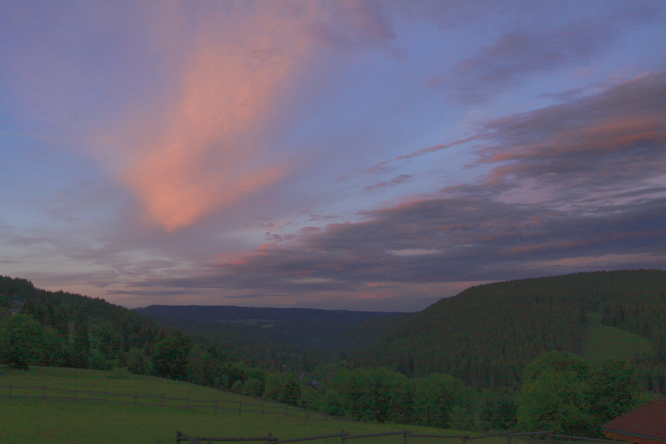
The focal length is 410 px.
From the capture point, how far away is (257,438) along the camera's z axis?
45.8 ft

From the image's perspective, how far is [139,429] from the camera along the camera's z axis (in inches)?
1065

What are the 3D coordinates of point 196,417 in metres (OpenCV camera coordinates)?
(-12.81, 18.33, 38.47)

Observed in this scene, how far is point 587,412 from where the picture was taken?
53594mm

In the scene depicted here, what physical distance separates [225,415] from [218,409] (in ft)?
12.2

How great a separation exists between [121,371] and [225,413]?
128 ft

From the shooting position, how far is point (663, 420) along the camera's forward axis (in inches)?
927

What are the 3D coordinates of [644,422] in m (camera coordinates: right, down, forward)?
(18.19, 11.68, 23.91)

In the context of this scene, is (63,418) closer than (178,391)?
Yes

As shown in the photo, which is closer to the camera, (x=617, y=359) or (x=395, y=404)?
(x=617, y=359)

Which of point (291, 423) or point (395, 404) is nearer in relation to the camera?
point (291, 423)

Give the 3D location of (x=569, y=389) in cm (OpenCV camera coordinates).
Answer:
(3057, 2168, 5297)

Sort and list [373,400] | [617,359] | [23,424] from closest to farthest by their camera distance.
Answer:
[23,424]
[617,359]
[373,400]

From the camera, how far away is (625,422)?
24.3 metres

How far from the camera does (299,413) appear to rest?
53.7m

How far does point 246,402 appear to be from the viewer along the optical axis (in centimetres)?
5728

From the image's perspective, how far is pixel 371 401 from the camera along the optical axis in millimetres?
78062

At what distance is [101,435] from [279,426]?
654 inches

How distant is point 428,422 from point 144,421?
205 feet

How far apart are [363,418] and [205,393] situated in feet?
102

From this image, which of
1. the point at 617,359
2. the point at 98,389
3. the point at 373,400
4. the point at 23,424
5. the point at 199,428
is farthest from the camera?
the point at 373,400

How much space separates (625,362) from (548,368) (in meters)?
9.90

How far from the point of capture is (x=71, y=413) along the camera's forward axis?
3155cm
